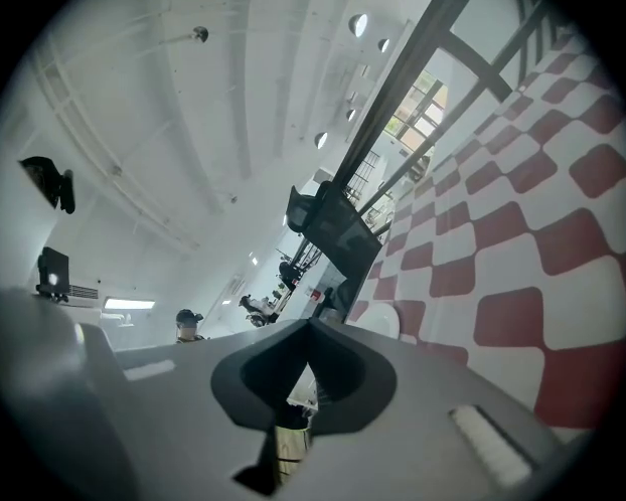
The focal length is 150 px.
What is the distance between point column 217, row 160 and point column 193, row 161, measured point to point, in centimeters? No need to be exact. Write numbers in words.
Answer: Sixty-four centimetres
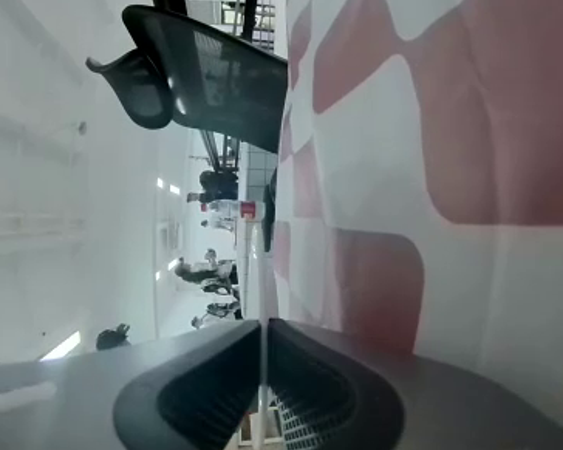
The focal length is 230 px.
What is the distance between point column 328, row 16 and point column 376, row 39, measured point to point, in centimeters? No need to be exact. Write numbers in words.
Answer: Nine centimetres
